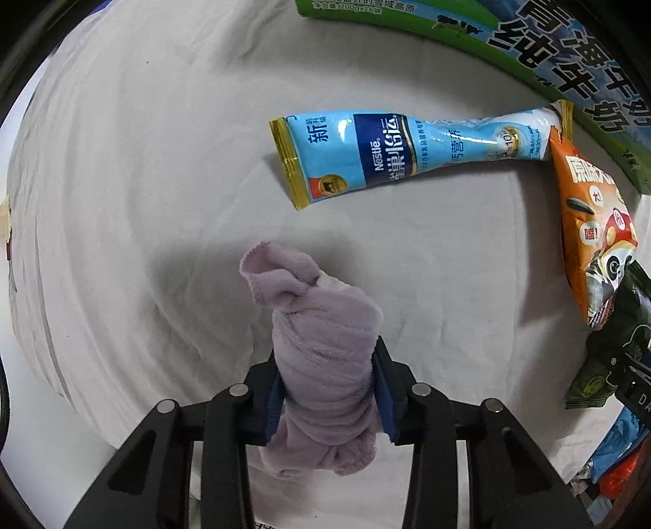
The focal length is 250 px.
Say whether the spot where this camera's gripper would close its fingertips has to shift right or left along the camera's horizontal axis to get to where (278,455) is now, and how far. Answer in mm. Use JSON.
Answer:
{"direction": "left", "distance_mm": 22}

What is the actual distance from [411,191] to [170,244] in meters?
0.132

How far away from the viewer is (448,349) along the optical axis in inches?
4.53

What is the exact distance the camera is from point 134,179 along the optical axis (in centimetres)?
11.4

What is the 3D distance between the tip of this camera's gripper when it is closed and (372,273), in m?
0.044

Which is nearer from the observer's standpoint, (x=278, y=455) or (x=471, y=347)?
(x=278, y=455)

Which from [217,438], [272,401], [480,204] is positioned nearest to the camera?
[217,438]

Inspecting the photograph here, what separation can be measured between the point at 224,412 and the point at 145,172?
145 mm

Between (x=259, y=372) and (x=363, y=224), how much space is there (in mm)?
78

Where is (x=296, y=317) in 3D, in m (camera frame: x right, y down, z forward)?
(-0.011, 0.014, 0.081)

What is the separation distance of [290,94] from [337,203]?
0.069 metres

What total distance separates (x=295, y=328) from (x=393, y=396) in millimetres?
40

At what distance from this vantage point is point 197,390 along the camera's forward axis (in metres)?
0.123

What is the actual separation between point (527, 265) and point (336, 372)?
0.119 metres

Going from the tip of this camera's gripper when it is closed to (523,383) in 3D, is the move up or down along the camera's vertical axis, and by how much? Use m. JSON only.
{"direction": "down", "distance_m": 0.036}

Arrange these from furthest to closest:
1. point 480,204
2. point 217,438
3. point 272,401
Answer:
point 480,204 → point 272,401 → point 217,438

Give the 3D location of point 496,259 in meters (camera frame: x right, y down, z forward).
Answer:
(0.088, -0.008, 0.109)

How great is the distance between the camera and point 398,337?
11.6 centimetres

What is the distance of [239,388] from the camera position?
76mm

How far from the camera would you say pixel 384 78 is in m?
0.103

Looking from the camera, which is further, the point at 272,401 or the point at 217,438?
the point at 272,401

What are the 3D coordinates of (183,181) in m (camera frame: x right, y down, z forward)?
(-0.082, -0.053, 0.116)

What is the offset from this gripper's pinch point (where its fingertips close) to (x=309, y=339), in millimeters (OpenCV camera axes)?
(-6, -14, -50)

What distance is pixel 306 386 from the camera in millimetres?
82

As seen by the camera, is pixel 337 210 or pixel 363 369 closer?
pixel 363 369

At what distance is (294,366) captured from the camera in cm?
8.2

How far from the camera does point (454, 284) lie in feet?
0.366
